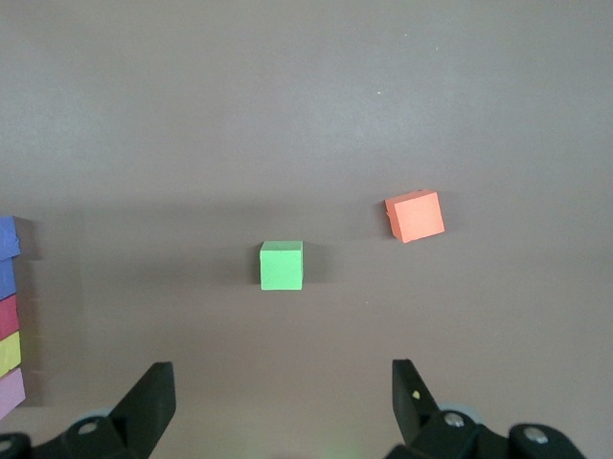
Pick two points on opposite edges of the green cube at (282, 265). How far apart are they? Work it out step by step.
Real span ≈ 6.2 cm
Edges: (260, 265), (303, 265)
Span in pixels = 303 − 260 = 43 px
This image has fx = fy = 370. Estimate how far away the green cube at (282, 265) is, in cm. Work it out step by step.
Distance from the camera = focal length × real span ÷ span in pixels = 370 × 6.2 ÷ 43 = 53.3 cm
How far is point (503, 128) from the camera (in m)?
0.553
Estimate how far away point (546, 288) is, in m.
0.604
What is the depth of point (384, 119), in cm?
54.9
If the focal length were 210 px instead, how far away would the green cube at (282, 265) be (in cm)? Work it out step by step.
Distance from the camera = focal length × real span ÷ span in pixels = 210 × 6.2 ÷ 43 = 30.3 cm
